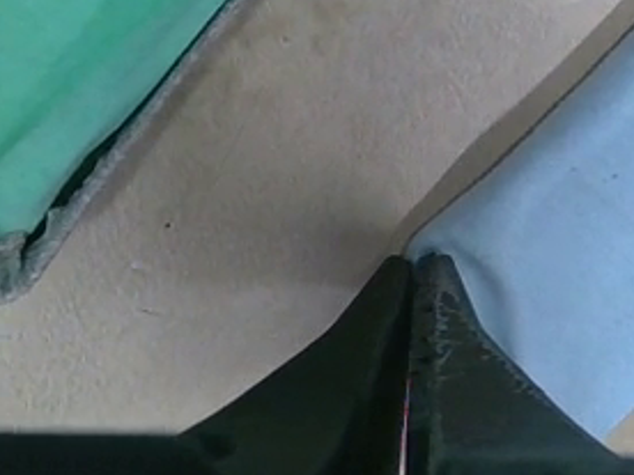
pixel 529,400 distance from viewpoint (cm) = 8.9
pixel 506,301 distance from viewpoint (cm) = 15.7
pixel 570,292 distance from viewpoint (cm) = 15.9
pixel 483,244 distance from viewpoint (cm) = 15.0
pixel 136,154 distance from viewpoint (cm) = 13.6
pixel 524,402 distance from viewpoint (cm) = 8.8
